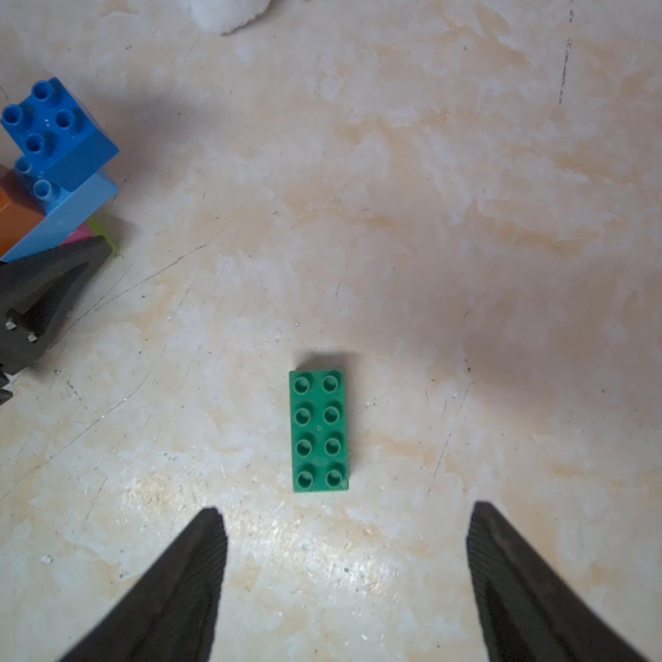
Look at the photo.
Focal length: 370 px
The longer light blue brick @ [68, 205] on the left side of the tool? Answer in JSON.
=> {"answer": true}
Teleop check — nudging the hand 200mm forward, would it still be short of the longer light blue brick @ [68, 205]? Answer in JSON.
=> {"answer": false}
